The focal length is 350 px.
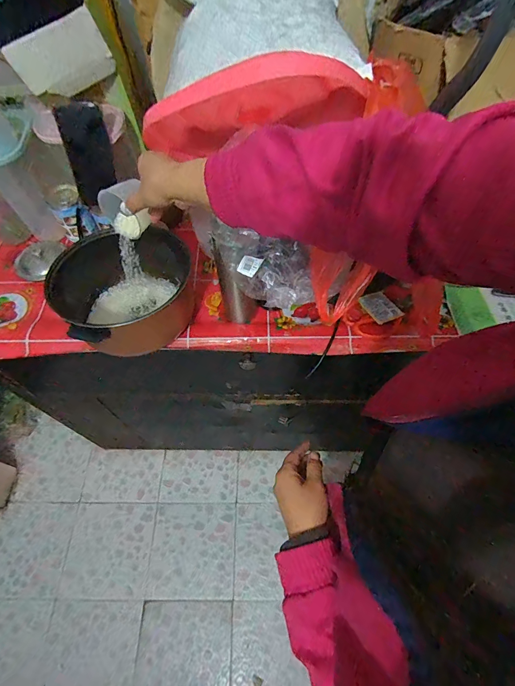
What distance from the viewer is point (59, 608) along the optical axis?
46.40 inches

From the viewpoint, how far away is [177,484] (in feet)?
4.350

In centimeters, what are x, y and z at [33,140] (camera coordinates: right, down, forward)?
(-41.7, -37.6, 64.8)

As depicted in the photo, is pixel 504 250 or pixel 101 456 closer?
pixel 504 250

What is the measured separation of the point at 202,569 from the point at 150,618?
20.5cm

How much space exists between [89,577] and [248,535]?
57.3cm

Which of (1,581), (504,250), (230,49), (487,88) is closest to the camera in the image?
(504,250)

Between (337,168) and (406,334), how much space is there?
43.1 cm

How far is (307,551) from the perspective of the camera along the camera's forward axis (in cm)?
38.1

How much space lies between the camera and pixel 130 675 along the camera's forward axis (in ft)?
3.459

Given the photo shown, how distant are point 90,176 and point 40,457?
3.985 ft

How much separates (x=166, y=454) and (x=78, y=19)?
125.5 cm

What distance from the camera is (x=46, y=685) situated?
42.32 inches

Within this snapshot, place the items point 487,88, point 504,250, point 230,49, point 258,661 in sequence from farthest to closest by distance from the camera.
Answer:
point 258,661, point 487,88, point 230,49, point 504,250

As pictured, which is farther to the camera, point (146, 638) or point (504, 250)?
point (146, 638)

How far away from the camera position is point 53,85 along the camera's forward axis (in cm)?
54.5

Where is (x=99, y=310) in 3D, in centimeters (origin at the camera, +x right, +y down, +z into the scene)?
(-30.2, -6.2, 66.6)

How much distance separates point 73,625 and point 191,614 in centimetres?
39.7

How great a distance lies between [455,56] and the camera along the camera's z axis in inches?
18.91

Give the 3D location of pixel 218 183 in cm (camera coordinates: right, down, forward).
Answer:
(-3.9, -15.8, 34.6)

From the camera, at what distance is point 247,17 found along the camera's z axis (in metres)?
0.463

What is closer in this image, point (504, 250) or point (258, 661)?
point (504, 250)

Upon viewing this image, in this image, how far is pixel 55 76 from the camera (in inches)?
21.19
